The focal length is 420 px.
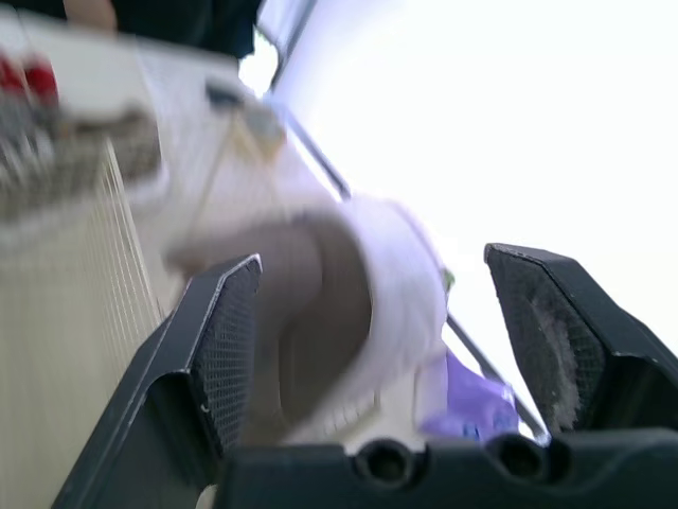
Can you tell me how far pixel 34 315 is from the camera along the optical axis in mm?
365

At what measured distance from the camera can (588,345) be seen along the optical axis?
6.4 centimetres

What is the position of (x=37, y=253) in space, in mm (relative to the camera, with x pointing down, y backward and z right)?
(-2, -399, -296)

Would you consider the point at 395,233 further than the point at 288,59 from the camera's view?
No

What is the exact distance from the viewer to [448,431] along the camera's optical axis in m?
0.474

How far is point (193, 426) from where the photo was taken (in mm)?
65

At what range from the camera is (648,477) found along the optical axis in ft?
0.153

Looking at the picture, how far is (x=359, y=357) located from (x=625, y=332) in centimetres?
10.9

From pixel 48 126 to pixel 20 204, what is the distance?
8.5 centimetres

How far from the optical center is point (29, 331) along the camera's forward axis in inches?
14.01

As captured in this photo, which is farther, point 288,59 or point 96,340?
point 288,59

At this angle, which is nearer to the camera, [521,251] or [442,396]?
[521,251]

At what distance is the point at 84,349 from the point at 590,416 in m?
0.411

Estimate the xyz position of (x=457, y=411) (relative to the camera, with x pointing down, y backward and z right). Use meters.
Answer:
(0.187, -0.495, 0.139)

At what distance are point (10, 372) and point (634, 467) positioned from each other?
0.420 m

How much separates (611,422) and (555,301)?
20mm

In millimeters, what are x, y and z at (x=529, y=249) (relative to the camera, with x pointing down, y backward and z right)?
(-1, -88, 40)

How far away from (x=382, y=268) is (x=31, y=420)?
0.328 meters

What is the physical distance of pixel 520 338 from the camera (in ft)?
0.284

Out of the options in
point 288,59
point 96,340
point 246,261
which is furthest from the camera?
point 288,59

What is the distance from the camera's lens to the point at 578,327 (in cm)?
6.6

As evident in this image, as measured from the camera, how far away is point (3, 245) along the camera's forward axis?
389 millimetres

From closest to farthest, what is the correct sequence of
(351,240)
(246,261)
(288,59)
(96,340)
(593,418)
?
(593,418), (246,261), (351,240), (96,340), (288,59)
